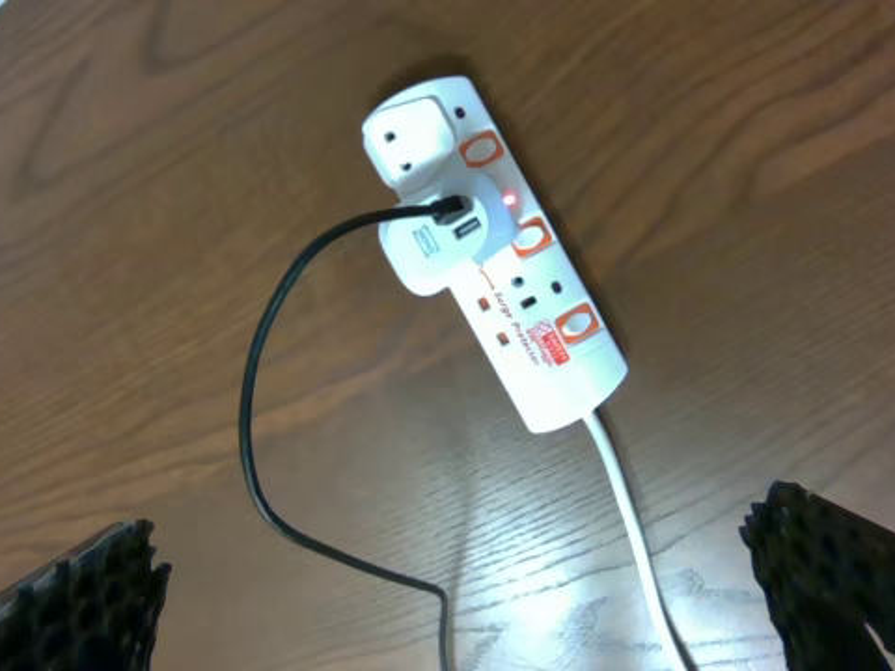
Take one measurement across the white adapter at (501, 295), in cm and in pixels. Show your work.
Physical size ~ 20.7 cm
Endpoints: (389, 98), (573, 422)
Size in pixels = sqrt((573 - 389)**2 + (422 - 98)**2) = 373 px
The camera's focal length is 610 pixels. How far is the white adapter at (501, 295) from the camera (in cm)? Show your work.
Depth = focal length * physical size / size in pixels = 610 * 20.7 / 373 = 33.9 cm
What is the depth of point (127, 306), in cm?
42.4
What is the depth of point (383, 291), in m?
0.380
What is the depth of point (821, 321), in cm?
32.8
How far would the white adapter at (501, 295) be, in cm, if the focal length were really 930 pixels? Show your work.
Depth = focal length * physical size / size in pixels = 930 * 20.7 / 373 = 51.6 cm
